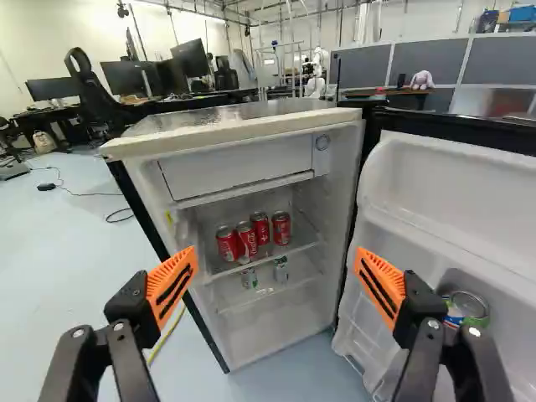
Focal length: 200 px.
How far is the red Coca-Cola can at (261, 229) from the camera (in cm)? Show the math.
Real size ≈ 11.0 cm
Edge pixels: (256, 211), (266, 243)
Size in pixels = sqrt((266 - 256)^2 + (243 - 211)^2) = 34 px
Distance from the camera = focal length * real size / size in pixels = 200 * 11.0 / 34 = 64.7 cm
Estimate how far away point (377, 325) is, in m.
0.48
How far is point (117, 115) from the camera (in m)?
1.77
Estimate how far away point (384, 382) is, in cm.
52.4
